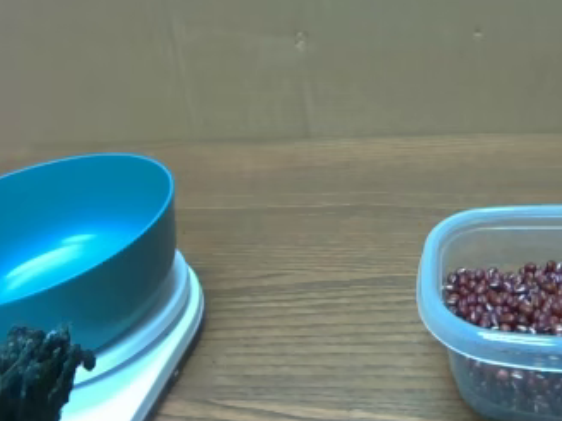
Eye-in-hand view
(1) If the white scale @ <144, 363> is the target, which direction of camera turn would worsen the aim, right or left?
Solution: right
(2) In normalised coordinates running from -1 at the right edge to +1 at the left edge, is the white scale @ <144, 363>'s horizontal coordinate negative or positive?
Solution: positive
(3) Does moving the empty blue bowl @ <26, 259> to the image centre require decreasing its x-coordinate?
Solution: no
